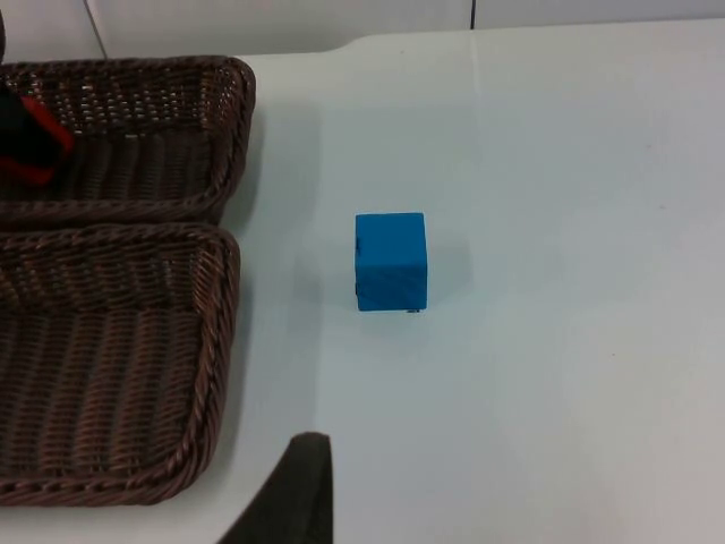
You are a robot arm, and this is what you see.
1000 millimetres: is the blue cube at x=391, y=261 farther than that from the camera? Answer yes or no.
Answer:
no
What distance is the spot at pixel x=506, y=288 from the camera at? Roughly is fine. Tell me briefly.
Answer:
Its depth is about 492 millimetres.
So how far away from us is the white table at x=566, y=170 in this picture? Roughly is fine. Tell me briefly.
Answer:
I'd say 569 millimetres.
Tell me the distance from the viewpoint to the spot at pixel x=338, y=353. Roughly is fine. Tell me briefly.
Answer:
That's 465 millimetres.
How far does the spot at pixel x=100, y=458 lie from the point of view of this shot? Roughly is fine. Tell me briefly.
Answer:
Roughly 412 millimetres from the viewpoint.
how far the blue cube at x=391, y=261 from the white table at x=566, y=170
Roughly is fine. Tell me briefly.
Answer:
Close to 205 millimetres.
